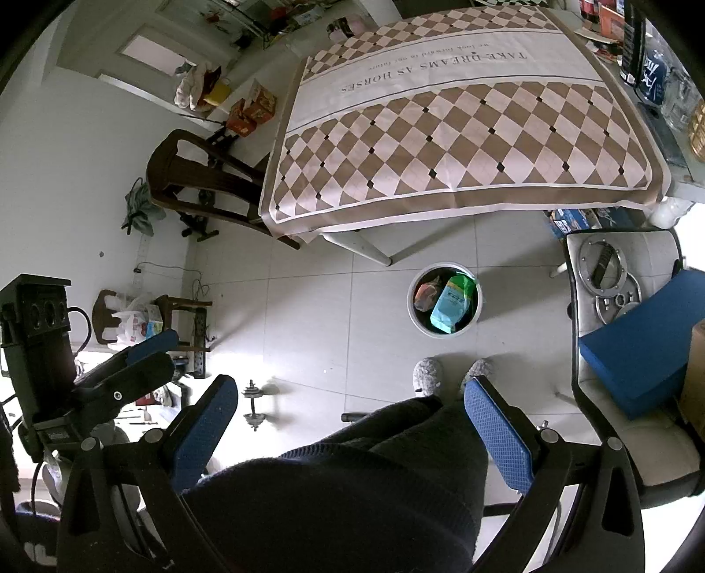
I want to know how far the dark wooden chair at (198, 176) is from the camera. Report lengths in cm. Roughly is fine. 104 cm
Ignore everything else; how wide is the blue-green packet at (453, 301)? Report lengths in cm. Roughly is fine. 10 cm
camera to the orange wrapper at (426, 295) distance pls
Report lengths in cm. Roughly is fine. 91 cm
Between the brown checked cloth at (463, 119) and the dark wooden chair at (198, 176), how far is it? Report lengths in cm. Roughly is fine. 115 cm
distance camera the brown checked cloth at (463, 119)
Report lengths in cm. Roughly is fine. 42 cm
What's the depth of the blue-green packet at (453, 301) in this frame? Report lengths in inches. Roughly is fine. 31 in
